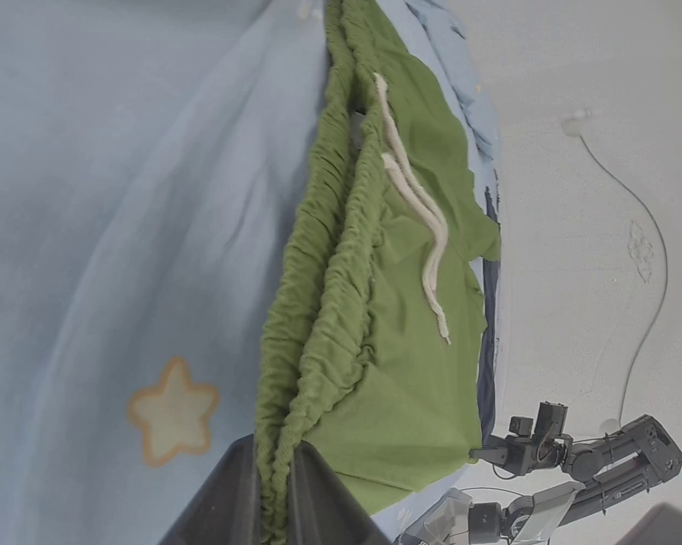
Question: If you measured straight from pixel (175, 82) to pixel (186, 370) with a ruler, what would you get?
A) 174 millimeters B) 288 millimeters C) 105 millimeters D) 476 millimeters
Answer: C

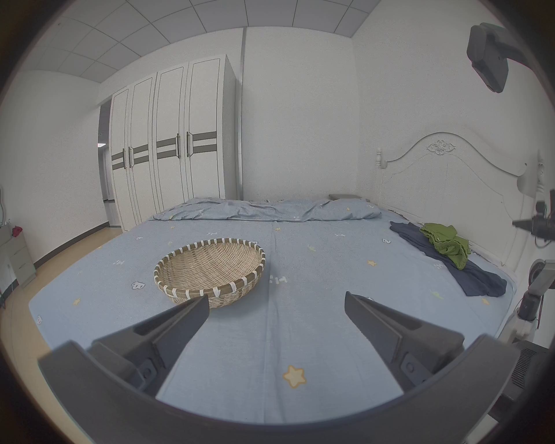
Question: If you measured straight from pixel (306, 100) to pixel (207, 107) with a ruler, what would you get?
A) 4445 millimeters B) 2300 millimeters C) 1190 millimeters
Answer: C

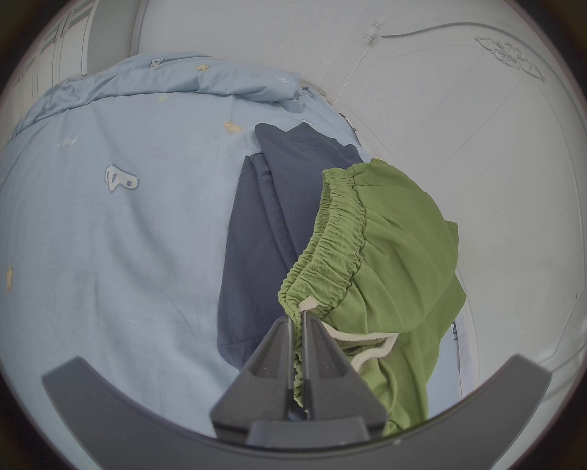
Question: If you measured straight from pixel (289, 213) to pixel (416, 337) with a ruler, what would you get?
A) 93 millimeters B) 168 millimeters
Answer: B

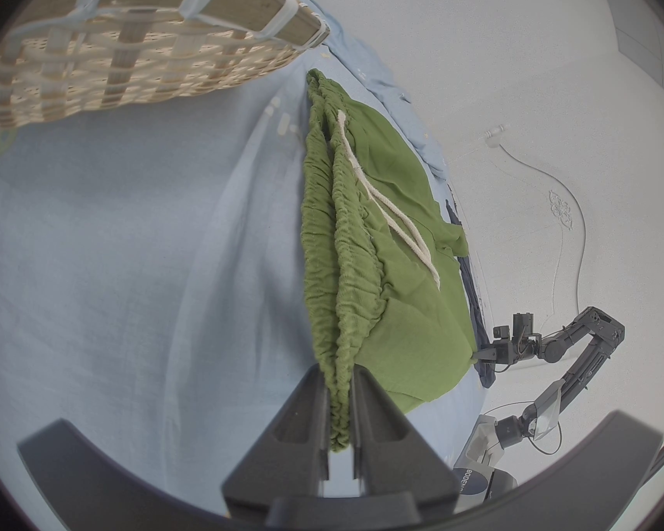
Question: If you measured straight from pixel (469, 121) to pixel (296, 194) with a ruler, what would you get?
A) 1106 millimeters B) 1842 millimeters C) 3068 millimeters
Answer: B

